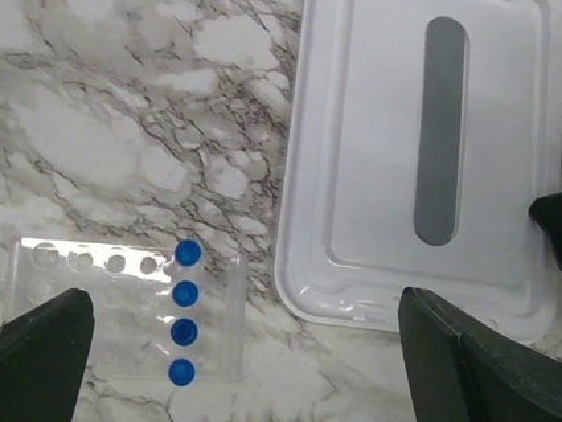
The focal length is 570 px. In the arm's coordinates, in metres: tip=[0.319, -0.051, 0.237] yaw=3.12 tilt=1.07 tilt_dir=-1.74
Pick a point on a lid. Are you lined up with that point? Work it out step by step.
Lid: at (397, 169)
Spot straight below the gripper: (183, 314)
Error right in the picture ≈ 0.155 m
Error up in the picture ≈ 0.102 m
Picture right, in the arm's axes = (cos(yaw), sin(yaw)) = (cos(3.12), sin(3.12)) = (-1.000, 0.022)
Picture up, in the arm's axes = (-sin(yaw), cos(yaw)) = (-0.022, -1.000)
Move = error right · picture right + error up · picture up = 0.155 · (-1.000, 0.022) + 0.102 · (-0.022, -1.000) = (-0.157, -0.099) m
Target = tip + move = (0.319, -0.051) + (-0.157, -0.099) = (0.162, -0.150) m
Length of the move = √((-0.157)² + (-0.099)²) = 0.186 m
Lined up (within 0.02 m)? 0.186 ≥ 0.02, so no
